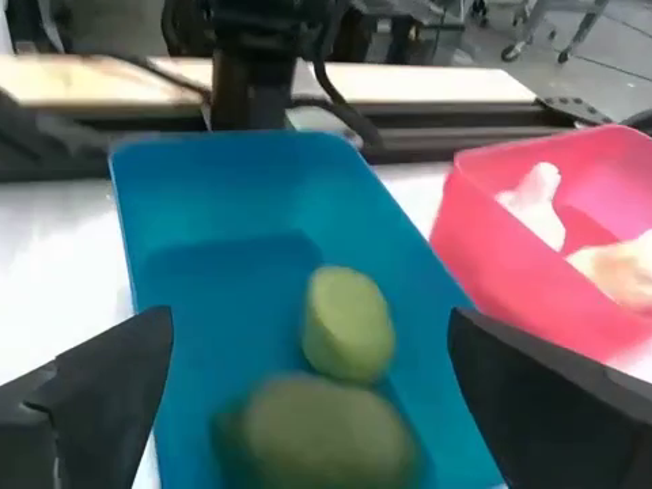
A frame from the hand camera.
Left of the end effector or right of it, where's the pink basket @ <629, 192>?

right

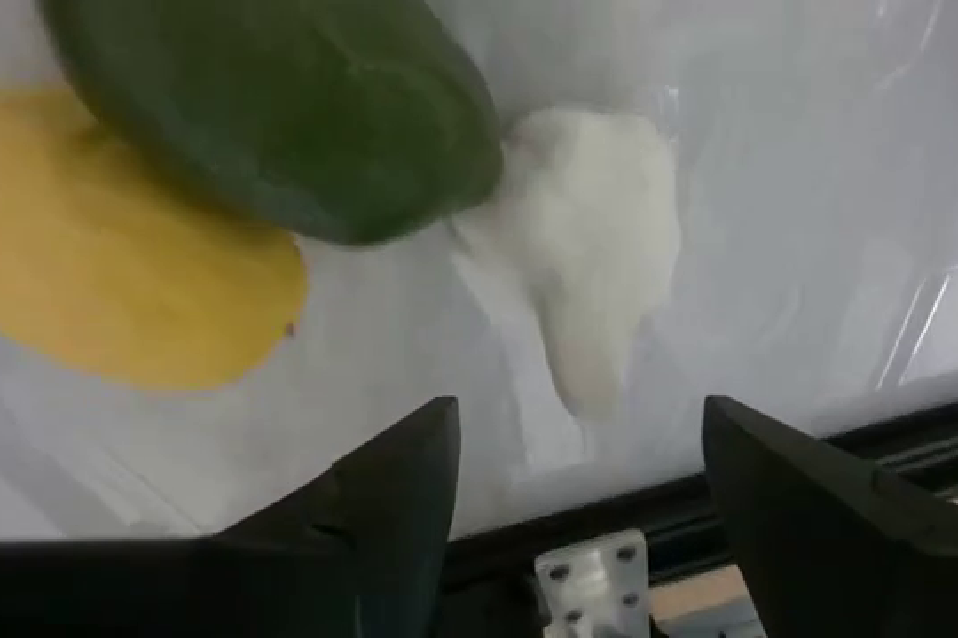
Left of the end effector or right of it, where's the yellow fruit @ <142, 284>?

left

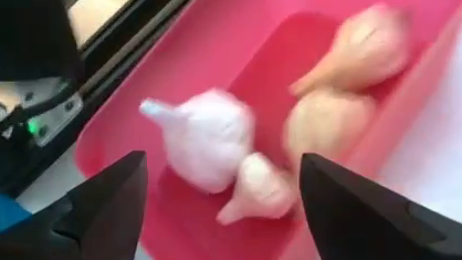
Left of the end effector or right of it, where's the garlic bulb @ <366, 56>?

right

